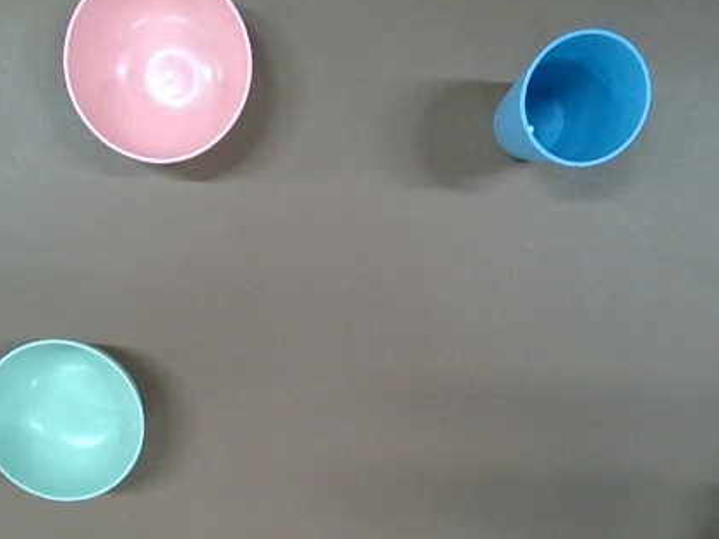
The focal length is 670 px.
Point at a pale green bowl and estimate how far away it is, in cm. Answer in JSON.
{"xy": [60, 409], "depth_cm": 57.8}
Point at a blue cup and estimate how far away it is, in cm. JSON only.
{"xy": [575, 109], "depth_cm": 50.4}
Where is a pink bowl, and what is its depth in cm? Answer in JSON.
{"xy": [157, 48], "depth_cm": 50.7}
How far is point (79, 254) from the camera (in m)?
0.555
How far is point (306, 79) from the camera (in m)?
0.521
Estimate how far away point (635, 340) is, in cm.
55.8
